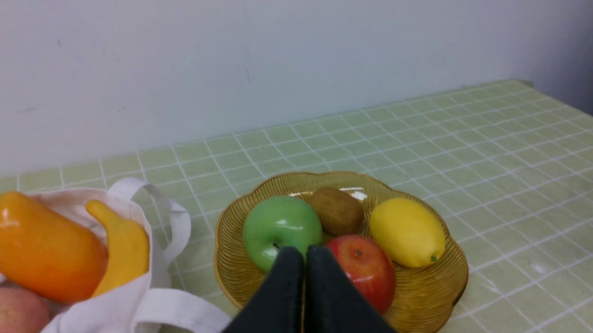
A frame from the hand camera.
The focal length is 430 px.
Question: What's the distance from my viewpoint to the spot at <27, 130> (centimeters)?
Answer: 54.7 centimeters

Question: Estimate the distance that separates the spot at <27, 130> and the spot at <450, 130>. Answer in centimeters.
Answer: 63.8 centimeters

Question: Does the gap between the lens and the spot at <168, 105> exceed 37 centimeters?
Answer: Yes

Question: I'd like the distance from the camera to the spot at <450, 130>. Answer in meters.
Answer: 0.739 meters

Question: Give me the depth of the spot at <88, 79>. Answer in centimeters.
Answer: 54.6 centimeters

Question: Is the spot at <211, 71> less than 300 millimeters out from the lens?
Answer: No

